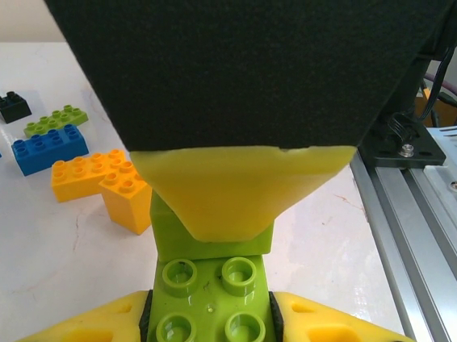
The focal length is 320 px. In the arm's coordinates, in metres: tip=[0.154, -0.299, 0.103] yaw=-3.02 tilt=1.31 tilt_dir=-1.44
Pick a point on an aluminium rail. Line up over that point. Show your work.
Aluminium rail: pixel (418, 227)
Spot straight below the gripper: (214, 311)
Gap right in the image: about 0.151 m
Gap up in the image: about 0.117 m
Image right, in the arm's axes = (cos(yaw), sin(yaw)) = (cos(-3.02), sin(-3.02)) = (-0.993, -0.121)
Image up, in the arm's axes = (-sin(yaw), cos(yaw)) = (0.121, -0.993)
Move = gap right * image right + gap up * image up = 0.151 * (-0.993, -0.121) + 0.117 * (0.121, -0.993) = (-0.136, -0.134) m
Target = tip + move = (0.154, -0.299) + (-0.136, -0.134) = (0.018, -0.433) m
Length of the move = sqrt((-0.136)^2 + (-0.134)^2) = 0.191 m
Already lined up (within 0.02 m)? 0.191 >= 0.02, so no
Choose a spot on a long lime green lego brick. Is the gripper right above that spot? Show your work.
Long lime green lego brick: pixel (210, 327)
Spot straight below the gripper: (214, 311)
Gap right in the image: about 0.000 m
Gap up in the image: about -0.011 m
Image right, in the arm's axes = (cos(yaw), sin(yaw)) = (cos(-3.02), sin(-3.02)) = (-0.993, -0.121)
Image up, in the arm's axes = (-sin(yaw), cos(yaw)) = (0.121, -0.993)
Move = gap right * image right + gap up * image up = 0.000 * (-0.993, -0.121) + (-0.011) * (0.121, -0.993) = (-0.001, 0.011) m
Target = tip + move = (0.154, -0.299) + (-0.001, 0.011) = (0.153, -0.288) m
Length of the move = sqrt((-0.001)^2 + 0.011^2) = 0.011 m
Lined up (within 0.02 m)? 0.011 < 0.02, so yes
